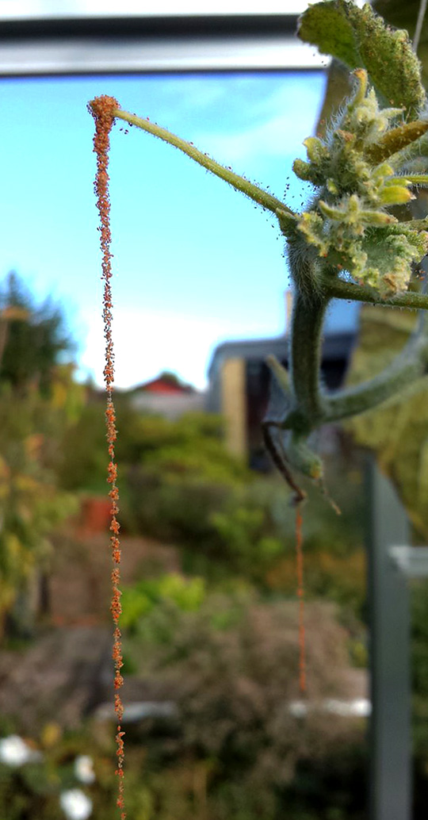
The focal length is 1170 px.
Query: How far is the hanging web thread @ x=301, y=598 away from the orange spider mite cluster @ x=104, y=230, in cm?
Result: ~9 cm
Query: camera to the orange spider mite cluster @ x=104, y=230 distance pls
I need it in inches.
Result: ~6 in
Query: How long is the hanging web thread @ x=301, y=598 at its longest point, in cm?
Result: ~3 cm
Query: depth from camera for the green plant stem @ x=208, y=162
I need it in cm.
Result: ~16 cm
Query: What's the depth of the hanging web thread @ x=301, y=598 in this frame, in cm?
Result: ~21 cm
